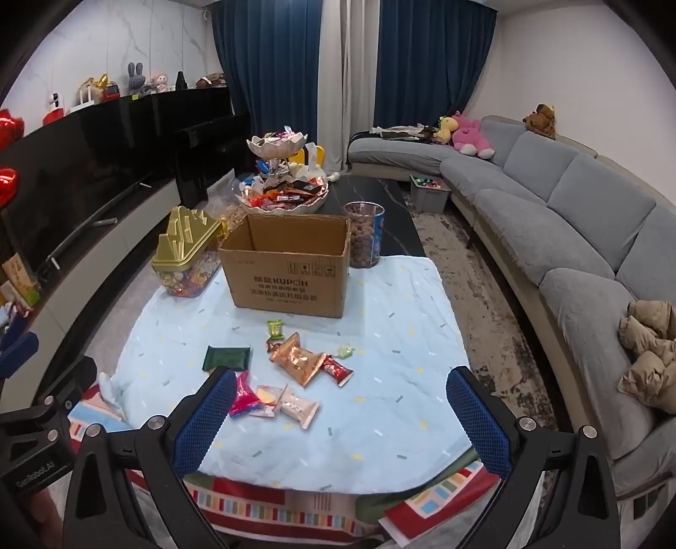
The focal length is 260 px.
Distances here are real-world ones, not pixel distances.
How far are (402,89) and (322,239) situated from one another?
256.5cm

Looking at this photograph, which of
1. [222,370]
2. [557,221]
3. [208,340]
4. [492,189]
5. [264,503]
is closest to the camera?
[222,370]

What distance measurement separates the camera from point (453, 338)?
1.547 feet

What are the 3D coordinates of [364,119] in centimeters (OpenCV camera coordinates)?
(23.6, -179.8, 230.1)

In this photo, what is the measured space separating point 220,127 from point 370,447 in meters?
2.40

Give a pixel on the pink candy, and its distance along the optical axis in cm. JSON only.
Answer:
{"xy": [244, 397], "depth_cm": 35.7}

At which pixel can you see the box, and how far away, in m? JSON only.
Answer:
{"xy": [289, 266], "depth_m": 0.434}

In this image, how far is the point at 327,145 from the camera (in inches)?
95.69

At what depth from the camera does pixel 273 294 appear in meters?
0.49

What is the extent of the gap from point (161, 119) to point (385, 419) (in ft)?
7.33

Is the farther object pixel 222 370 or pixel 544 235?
pixel 544 235

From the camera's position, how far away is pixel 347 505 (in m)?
0.34

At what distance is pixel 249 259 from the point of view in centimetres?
43.4

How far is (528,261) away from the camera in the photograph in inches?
31.27

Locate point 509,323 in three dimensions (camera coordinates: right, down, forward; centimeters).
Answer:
(77.1, 15.0, 101.7)

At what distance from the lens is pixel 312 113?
2.21 metres

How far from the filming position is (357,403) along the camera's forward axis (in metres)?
0.38

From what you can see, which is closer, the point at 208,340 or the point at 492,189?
the point at 208,340

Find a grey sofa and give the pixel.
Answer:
(570, 220)

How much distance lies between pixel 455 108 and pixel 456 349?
2.79 metres
